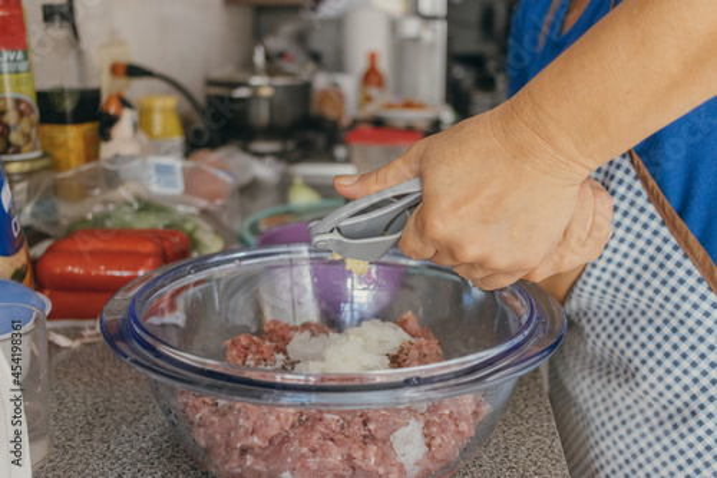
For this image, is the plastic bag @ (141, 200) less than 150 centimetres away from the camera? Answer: Yes.
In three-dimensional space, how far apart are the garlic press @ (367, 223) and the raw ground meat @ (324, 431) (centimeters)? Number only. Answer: 12.5
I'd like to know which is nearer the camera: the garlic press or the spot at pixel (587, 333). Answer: garlic press
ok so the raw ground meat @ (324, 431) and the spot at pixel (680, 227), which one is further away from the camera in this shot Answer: spot at pixel (680, 227)
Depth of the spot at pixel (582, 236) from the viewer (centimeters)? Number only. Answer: 63.2
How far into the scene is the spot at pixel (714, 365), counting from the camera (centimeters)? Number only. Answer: 70.2
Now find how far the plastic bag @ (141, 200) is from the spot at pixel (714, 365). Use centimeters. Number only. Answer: 56.0
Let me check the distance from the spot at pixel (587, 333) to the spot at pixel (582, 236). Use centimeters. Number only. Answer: 16.8
